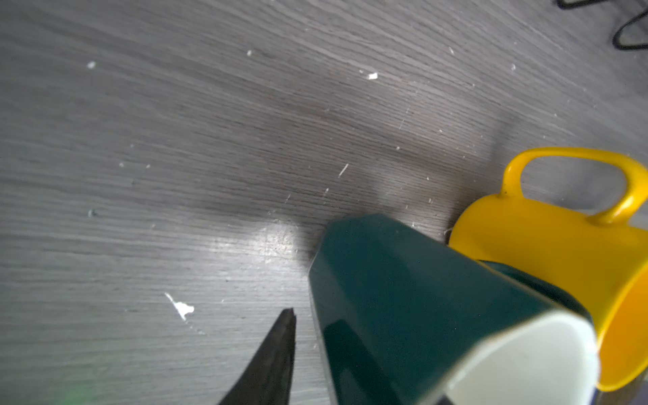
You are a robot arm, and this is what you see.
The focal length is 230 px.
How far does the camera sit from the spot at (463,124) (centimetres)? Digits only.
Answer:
17.1
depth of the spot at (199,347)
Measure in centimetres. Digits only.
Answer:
14.8
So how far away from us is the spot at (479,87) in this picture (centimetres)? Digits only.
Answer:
16.8
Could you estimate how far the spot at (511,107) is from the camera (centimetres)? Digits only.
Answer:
18.1
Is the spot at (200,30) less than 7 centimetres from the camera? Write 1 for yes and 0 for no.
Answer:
0
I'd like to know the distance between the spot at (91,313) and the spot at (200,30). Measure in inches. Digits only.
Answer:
6.0
